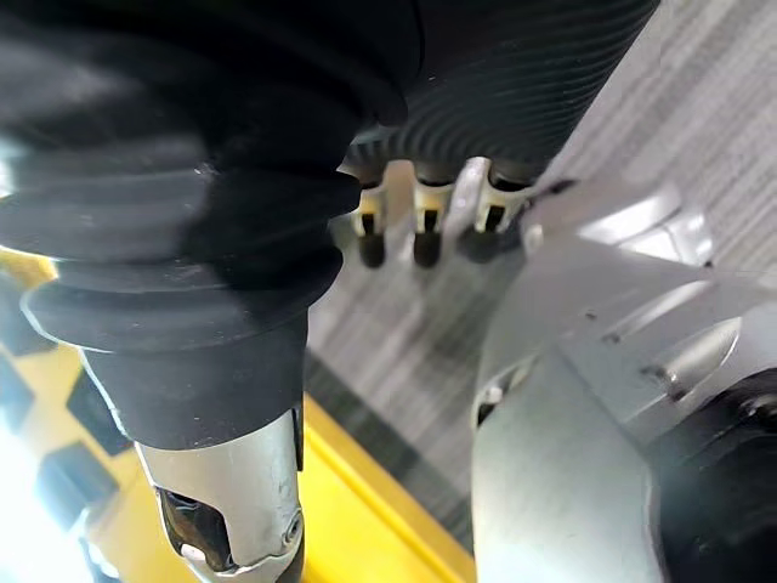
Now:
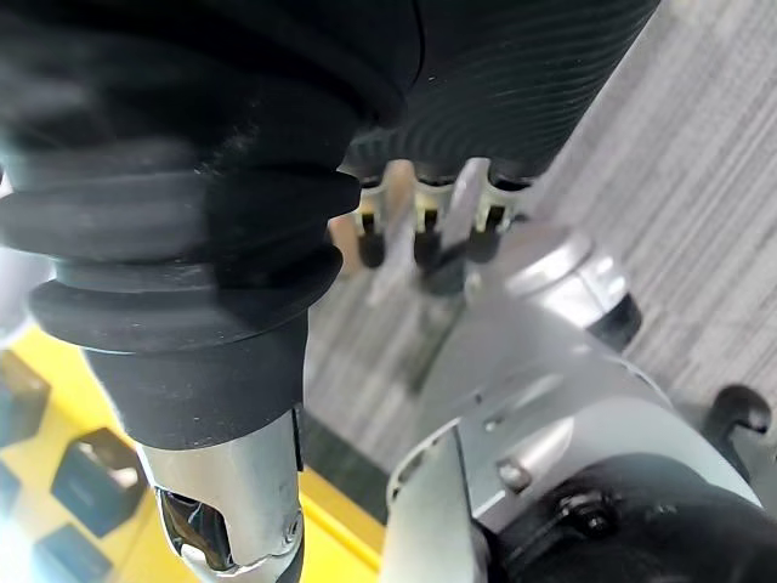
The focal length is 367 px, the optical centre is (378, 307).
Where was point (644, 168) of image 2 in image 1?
[715, 146]
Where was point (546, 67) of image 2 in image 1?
on the gripper
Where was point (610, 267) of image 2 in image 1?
[700, 226]
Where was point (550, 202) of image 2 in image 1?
[610, 171]
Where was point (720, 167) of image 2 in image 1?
out of view
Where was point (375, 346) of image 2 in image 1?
[401, 304]
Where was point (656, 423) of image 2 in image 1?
out of view
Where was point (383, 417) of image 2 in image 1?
[399, 376]
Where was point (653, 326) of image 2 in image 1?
hidden
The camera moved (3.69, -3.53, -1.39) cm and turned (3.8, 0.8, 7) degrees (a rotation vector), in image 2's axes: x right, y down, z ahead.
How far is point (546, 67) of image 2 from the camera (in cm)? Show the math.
Same point in image 1: it moves with the camera, so can't triangulate
Depth ≈ 7.2 cm
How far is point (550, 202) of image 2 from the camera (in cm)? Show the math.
Same point in image 1: (610, 171)
Lens distortion: small
Without the rotation = (610, 171) rotated by (-3.8, -0.8, -7) degrees = (581, 173)
Disparity in x = 581 − 550 = 31 px
Pixels from centre = 581 − 378 = 203 px
Depth = (focal length × move right − pixels from centre × move ahead) ÷ disparity = (367 × 3.69 − 203 × (-1.39)) ÷ 31 = (1354.23 − (-282.17)) ÷ 31 = 1636.4 ÷ 31 = 52.8 cm
